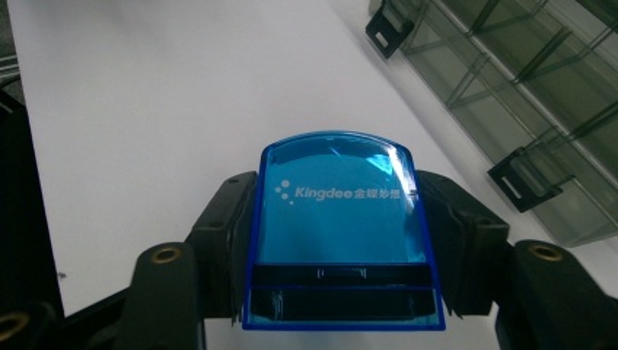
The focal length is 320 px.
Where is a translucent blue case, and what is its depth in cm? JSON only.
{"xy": [341, 274], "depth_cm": 7.7}
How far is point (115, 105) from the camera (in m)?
0.17
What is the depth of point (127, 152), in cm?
15.9
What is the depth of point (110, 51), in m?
0.19
